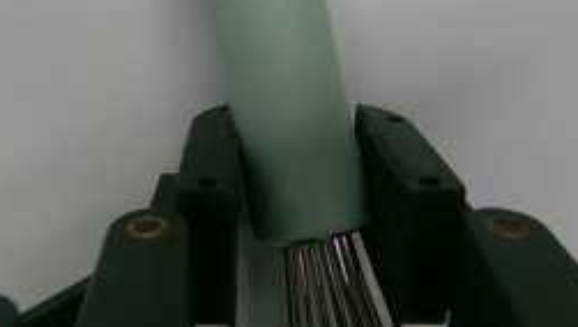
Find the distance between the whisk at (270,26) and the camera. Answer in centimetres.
8cm
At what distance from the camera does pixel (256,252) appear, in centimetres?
10cm
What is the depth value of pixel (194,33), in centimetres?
11cm
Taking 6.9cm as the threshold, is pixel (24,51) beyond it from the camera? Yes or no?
yes
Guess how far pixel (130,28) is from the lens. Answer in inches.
4in
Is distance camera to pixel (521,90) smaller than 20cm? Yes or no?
yes
